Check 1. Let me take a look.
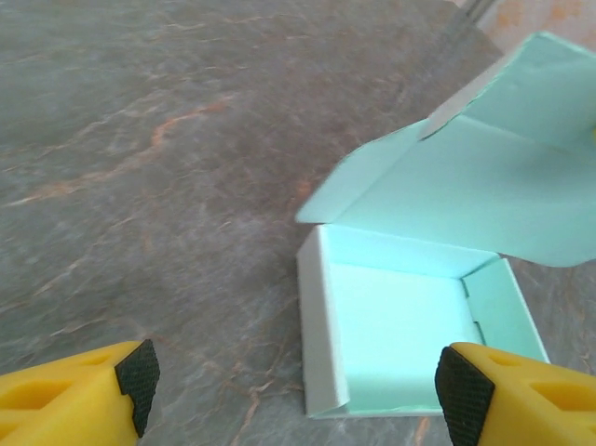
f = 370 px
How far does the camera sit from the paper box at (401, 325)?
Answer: 25.3 cm
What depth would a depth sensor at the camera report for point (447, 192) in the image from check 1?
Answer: 18.9 cm
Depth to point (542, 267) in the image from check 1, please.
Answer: 35.5 cm
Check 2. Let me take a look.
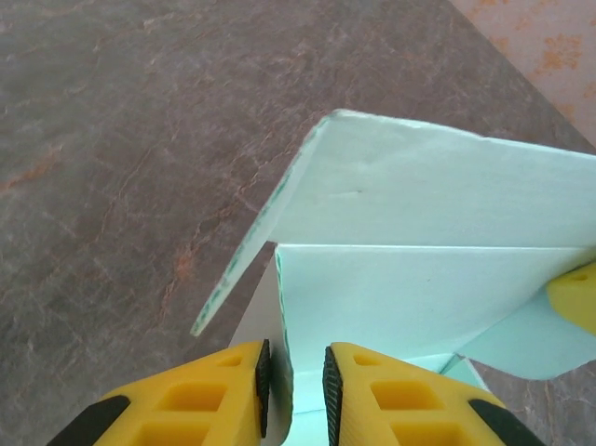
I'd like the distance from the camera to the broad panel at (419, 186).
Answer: 9.2 cm
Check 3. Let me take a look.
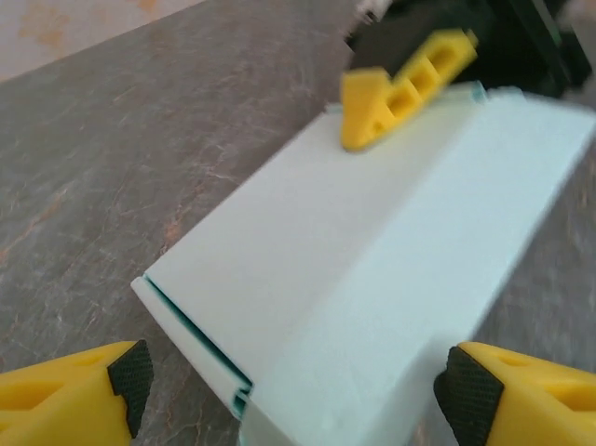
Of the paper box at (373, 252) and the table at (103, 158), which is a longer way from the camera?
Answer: The table
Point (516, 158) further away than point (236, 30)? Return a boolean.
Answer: False
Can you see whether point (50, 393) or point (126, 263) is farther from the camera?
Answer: Point (126, 263)
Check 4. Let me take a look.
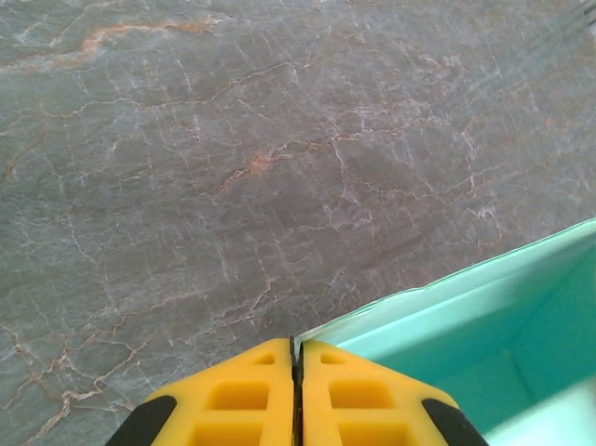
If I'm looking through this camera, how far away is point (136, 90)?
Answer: 20.5 cm
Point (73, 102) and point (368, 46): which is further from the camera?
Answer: Point (368, 46)
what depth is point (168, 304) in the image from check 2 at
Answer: 20.2 cm
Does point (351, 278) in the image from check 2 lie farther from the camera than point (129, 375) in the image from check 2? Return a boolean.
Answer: False
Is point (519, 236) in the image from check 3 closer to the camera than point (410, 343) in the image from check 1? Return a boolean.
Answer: True
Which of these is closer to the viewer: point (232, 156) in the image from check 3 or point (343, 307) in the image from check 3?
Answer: Point (343, 307) in the image from check 3
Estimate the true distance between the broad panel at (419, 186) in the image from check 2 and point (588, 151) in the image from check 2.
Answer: 55.0 cm
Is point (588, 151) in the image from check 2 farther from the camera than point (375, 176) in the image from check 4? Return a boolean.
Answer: True
